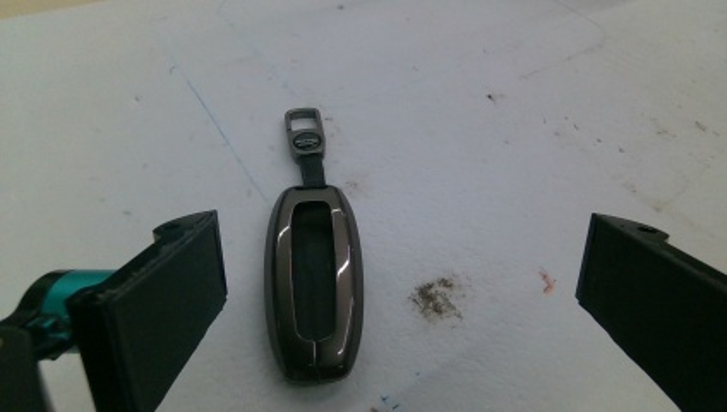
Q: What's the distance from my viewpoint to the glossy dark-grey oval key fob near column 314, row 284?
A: 6.0 in
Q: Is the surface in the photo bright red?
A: No, it's whitish.
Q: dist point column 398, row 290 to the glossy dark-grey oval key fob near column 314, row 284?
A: 1.5 in
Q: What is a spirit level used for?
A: It's used to check whether a surface is level or upright.
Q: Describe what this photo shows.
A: A glossy, dark oval key fob case with a short strap and metal clasp lies on a pale surface. The surface has pen lines, dark smudges and small specks on it. Two black gripper fingers reach in from the left and right edges.
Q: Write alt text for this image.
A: A shiny dark key fob case lies on a marked, pale surface between two black gripper fingers.
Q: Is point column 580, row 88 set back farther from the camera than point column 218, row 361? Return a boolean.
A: true
